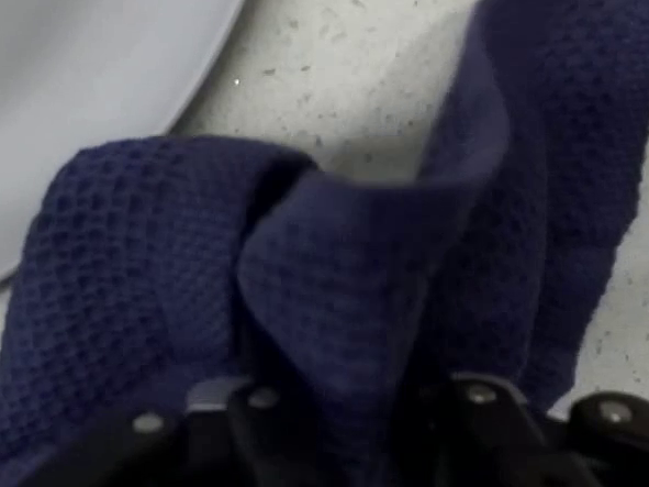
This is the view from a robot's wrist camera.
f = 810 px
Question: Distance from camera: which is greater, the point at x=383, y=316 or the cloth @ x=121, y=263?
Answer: cloth @ x=121, y=263

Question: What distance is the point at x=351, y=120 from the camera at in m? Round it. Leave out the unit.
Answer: 0.22

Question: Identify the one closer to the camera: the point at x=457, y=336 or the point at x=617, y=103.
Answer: point at x=457, y=336

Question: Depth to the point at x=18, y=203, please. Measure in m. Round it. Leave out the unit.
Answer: 0.19

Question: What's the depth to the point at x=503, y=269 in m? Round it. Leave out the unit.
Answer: 0.16

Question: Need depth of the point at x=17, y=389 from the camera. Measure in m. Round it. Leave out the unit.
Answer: 0.16

